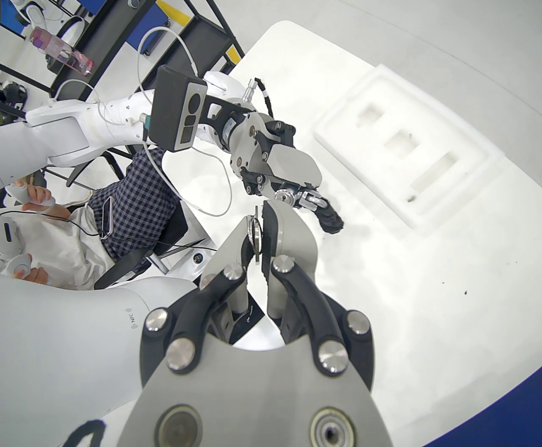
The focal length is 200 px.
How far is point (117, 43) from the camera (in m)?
0.661
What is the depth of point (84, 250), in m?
0.681
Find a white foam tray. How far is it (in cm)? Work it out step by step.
Position in the image: (403, 143)
Edges: (350, 91), (461, 194)
Size in pixels = √((461 − 350)² + (194 − 91)²) = 151 px
True size ≈ 31.5 cm
Distance = focal length × true size ÷ size in pixels = 200 × 31.5 ÷ 151 = 41.7 cm
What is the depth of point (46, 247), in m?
0.620
